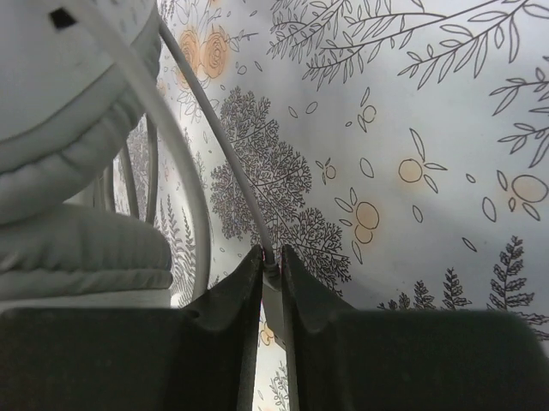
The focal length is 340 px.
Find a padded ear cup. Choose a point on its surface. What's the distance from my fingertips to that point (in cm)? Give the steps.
Where the fingertips would meet: pixel (271, 252), depth ~ 14.9 cm
Padded ear cup: pixel (69, 250), depth ~ 7.4 cm
Forward = object depth - fingertip depth = 7.4 - 14.9 = -7.5 cm
Right of the fingertips ~ -4.4 cm
Down from the fingertips ~ -1.0 cm
Total distance = sqrt(forward**2 + right**2 + down**2) = sqrt((-7.5)**2 + (-4.4)**2 + (-1.0)**2) = 8.8 cm
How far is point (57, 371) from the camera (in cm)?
3.0
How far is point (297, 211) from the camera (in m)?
0.159
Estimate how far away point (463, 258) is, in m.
0.102
